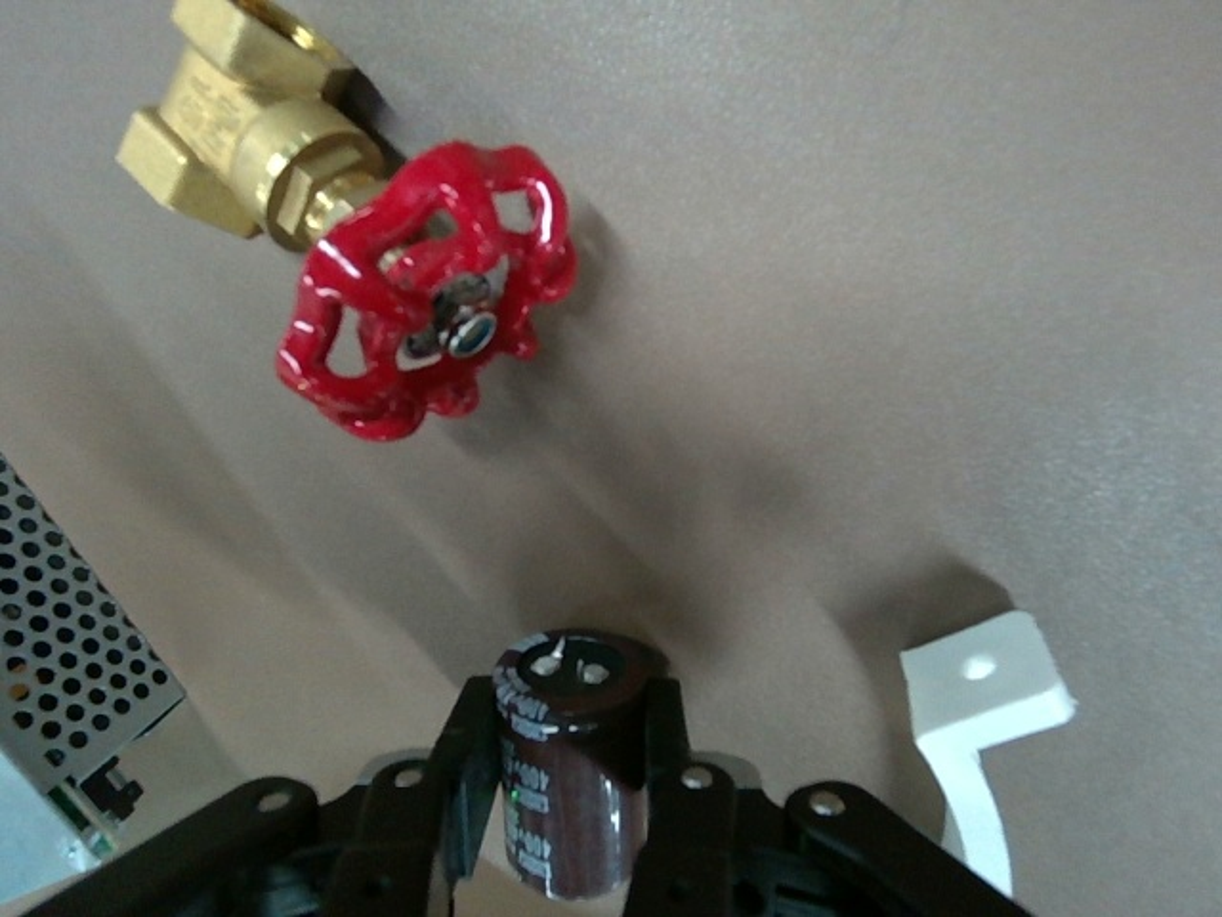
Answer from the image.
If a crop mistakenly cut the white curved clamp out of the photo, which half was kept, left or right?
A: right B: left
B
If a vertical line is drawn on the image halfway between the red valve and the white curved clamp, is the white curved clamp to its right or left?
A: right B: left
A
